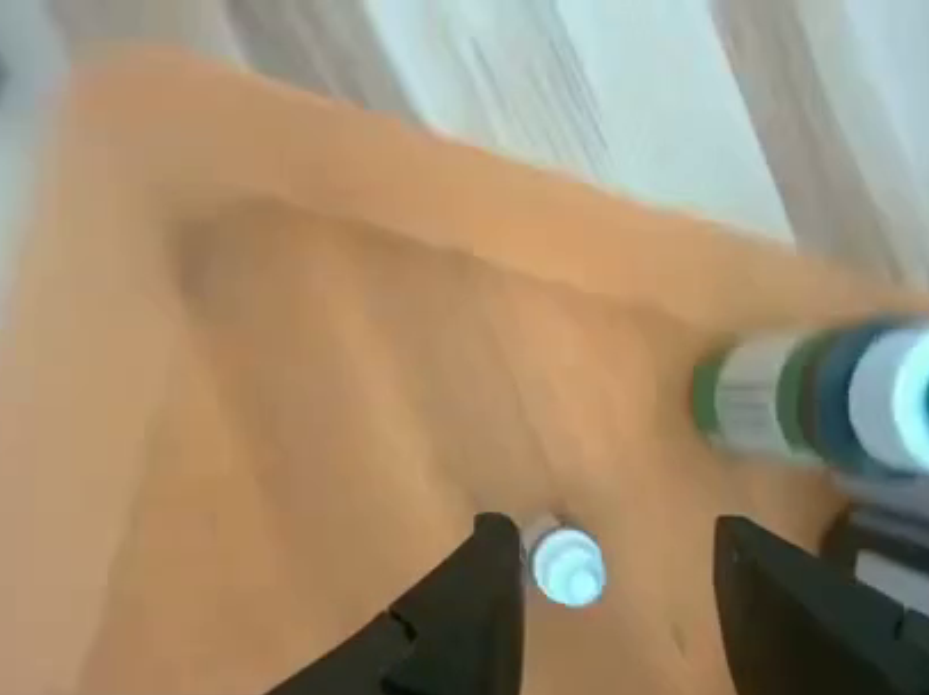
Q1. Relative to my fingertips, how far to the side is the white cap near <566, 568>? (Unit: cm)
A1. Laterally, the white cap near <566, 568> lies away from the gripper tips by 0.6 cm to the left.

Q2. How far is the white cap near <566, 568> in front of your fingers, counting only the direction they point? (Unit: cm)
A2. Along the gripper's pointing direction, the white cap near <566, 568> lies ahead of the fingertips by 5.9 cm.

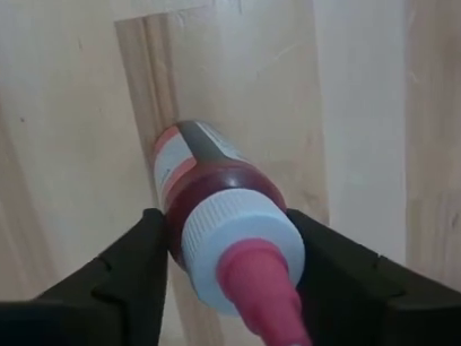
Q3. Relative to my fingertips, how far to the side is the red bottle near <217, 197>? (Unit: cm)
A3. Laterally, the red bottle near <217, 197> lies away from the gripper tips by 0.4 cm to the left.

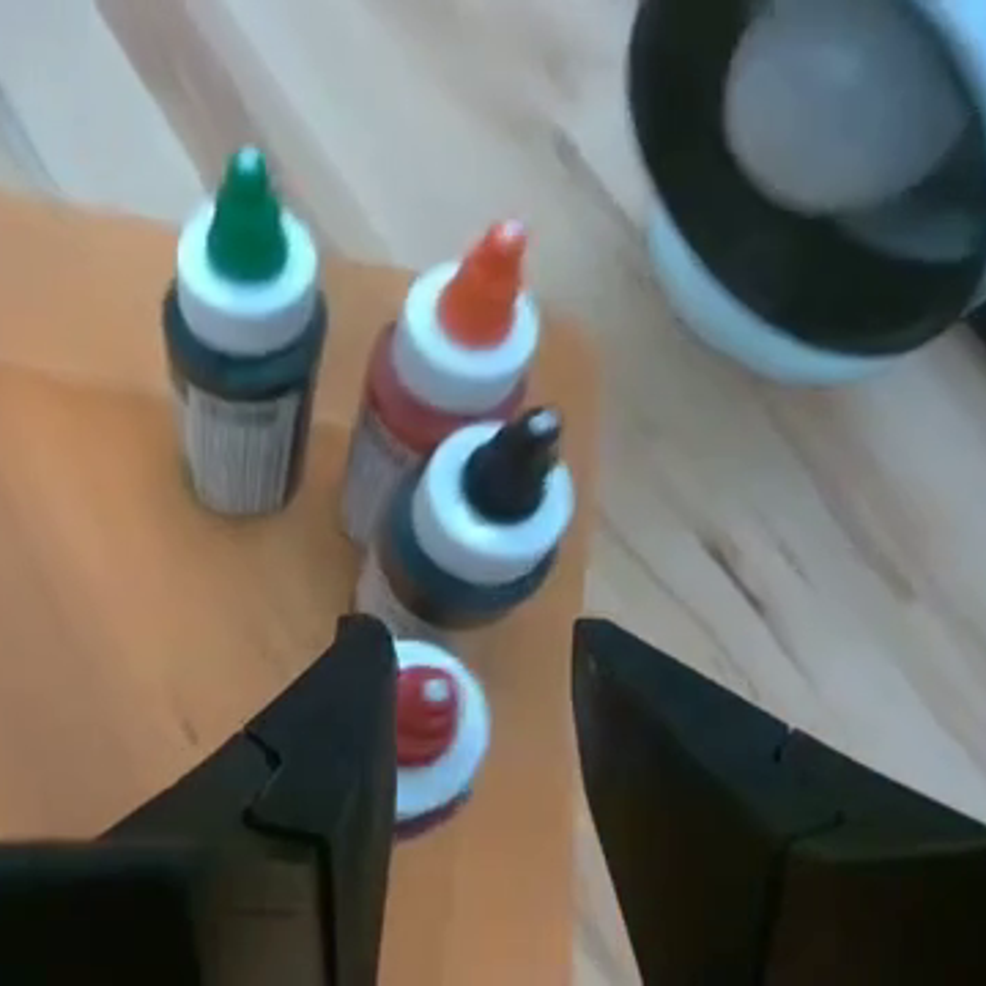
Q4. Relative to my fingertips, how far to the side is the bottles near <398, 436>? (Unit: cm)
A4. Laterally, the bottles near <398, 436> lie away from the gripper tips by 1.1 cm to the left.

